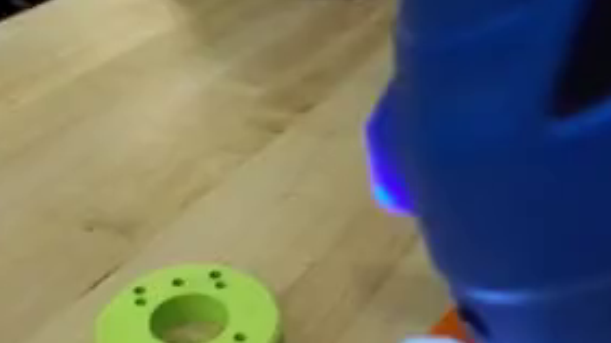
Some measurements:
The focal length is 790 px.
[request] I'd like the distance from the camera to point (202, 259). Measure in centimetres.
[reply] Roughly 45.1 cm.
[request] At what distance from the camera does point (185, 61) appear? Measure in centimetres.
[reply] Roughly 66.9 cm.
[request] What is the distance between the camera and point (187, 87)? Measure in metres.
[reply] Roughly 0.632 m.
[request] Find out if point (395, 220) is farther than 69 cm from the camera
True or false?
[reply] False.
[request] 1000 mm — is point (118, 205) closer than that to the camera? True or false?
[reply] True.
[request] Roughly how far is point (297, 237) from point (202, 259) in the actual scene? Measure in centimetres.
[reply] Roughly 5.8 cm.
